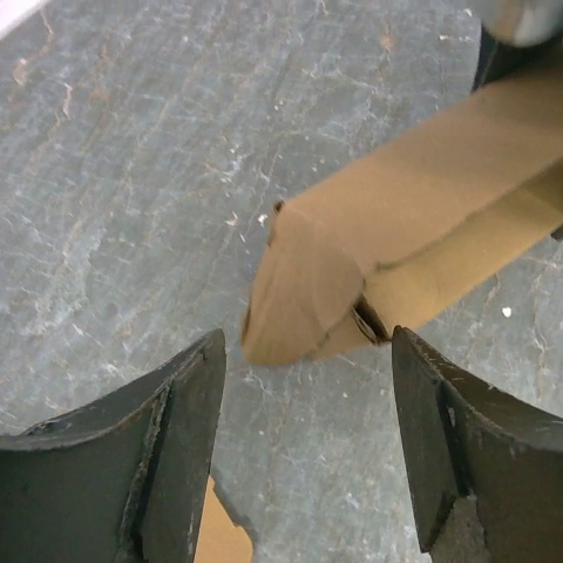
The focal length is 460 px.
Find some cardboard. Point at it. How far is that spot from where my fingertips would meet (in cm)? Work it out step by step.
Where the fingertips would meet: pixel (307, 342), depth ≈ 14.9 cm
Cardboard: pixel (389, 241), depth ≈ 12.9 cm
Ahead = object depth - fingertip depth = 12.9 - 14.9 = -2.0 cm
Right of the fingertips ≈ 2.4 cm
Down from the fingertips ≈ -3.1 cm
Total distance = √(ahead² + right² + down²) = √((-2.0)² + 2.4² + (-3.1)²) = 4.4 cm
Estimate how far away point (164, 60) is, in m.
0.449
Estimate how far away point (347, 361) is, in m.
0.330
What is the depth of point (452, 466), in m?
0.084
